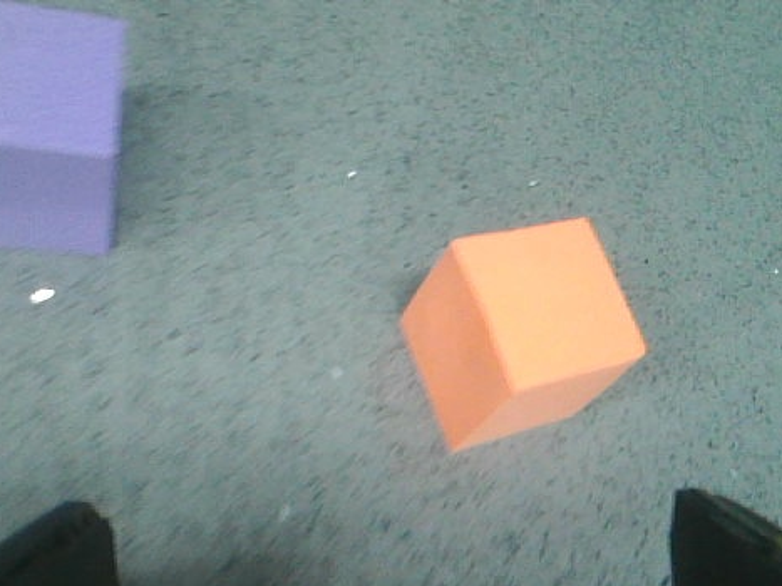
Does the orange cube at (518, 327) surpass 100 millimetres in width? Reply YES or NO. NO
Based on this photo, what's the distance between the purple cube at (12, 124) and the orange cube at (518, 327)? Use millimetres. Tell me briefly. That's roughly 174 millimetres.
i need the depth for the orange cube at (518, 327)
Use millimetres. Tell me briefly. 282 millimetres.
